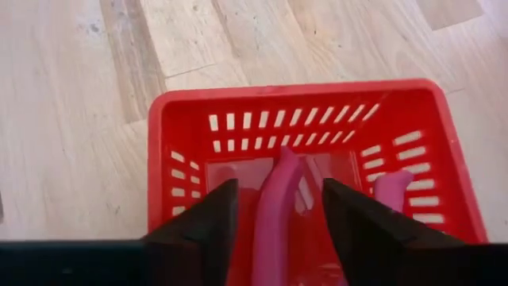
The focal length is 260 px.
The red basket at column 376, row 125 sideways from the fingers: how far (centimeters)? For the red basket at column 376, row 125: 4.4cm right.
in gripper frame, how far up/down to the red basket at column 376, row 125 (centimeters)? Move 2.3cm up.
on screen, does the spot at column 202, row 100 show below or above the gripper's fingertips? In the image, the spot at column 202, row 100 is above the gripper's fingertips.
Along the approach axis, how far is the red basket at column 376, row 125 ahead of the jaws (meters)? Estimated 0.015m.
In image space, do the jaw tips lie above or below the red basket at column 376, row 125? In the photo, the jaw tips are below the red basket at column 376, row 125.
